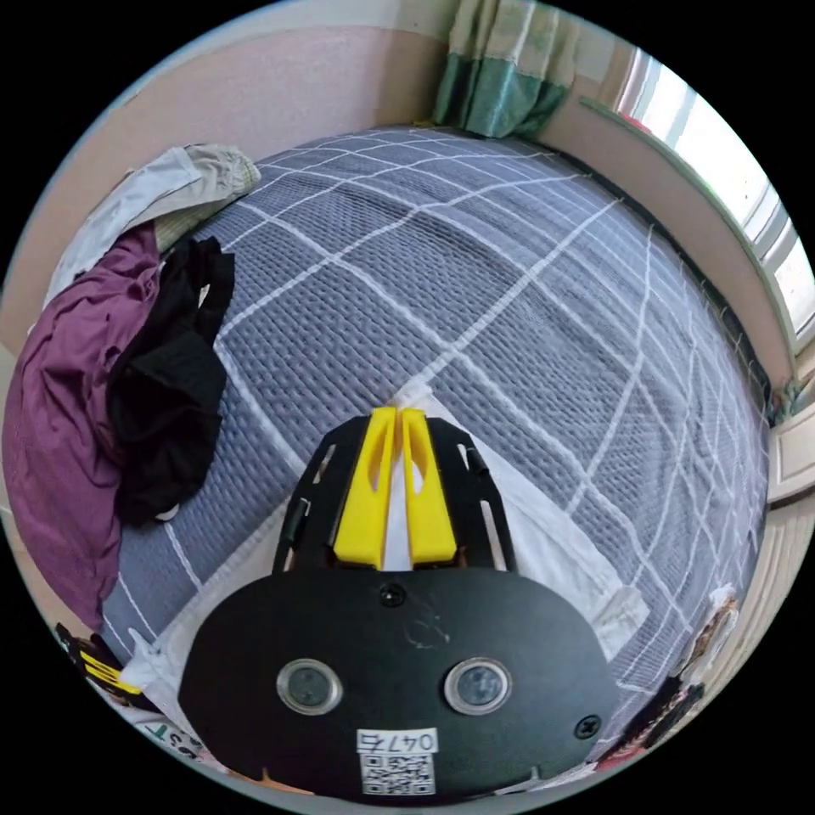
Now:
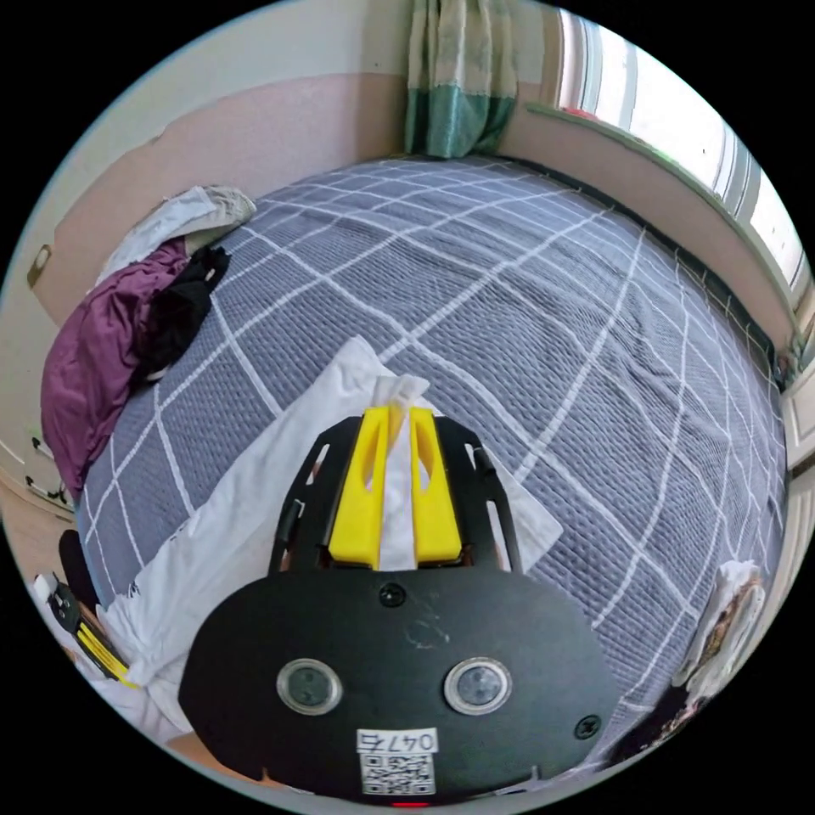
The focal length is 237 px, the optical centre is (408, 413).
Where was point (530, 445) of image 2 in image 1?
[641, 562]
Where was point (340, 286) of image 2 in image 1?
[482, 375]
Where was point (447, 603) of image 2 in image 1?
on the gripper
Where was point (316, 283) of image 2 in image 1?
[439, 361]
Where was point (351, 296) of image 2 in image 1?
[506, 401]
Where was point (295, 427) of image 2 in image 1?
hidden
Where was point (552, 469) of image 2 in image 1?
[648, 574]
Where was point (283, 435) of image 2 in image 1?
hidden
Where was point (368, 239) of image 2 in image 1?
[481, 271]
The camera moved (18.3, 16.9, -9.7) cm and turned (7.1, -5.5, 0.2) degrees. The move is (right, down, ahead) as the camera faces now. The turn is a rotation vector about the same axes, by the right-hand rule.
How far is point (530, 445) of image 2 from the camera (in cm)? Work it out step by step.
Match in image 1: (641, 562)
Lens distortion: too large to triangulate
Depth by eye ≈ 21.5 cm
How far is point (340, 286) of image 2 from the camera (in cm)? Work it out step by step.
Match in image 1: (482, 375)
Lens distortion: too large to triangulate
Depth by eye ≈ 30.0 cm
